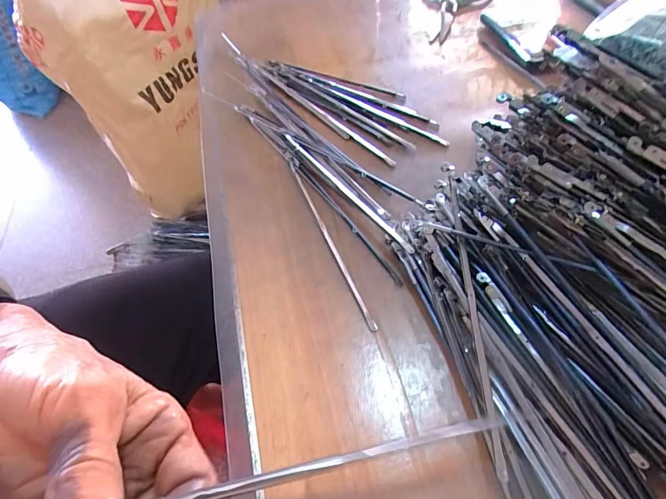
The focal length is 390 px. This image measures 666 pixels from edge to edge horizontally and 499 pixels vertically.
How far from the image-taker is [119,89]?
72.3 centimetres

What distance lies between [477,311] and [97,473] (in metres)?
0.196

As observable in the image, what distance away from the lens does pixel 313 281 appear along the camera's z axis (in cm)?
27.5

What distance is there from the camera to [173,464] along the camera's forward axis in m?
0.163

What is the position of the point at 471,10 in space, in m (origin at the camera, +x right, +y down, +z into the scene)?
(0.183, -0.316, 0.512)

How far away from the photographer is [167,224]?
93.7 centimetres

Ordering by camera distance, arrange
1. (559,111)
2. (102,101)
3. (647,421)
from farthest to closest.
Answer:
(102,101)
(559,111)
(647,421)

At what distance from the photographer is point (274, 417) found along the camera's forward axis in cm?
22.2

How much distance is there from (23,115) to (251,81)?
163.4 cm

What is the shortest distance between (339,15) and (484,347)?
493 mm

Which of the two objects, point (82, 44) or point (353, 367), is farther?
point (82, 44)

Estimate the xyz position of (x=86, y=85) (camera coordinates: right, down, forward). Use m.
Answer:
(-0.461, -0.307, 0.722)

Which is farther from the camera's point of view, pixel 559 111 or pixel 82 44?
pixel 82 44

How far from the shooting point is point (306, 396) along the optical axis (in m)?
0.229

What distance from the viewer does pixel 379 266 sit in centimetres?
28.0

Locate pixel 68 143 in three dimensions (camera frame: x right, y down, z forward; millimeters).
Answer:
(-1020, -408, 1489)

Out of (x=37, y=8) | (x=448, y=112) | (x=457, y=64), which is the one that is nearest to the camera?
(x=448, y=112)

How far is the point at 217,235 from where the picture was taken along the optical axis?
30.5 cm

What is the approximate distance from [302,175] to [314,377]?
6.86 inches

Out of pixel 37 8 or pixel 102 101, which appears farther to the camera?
pixel 102 101

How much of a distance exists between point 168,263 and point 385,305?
0.882 feet

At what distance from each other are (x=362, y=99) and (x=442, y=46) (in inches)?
6.10

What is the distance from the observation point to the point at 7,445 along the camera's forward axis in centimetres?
16.3
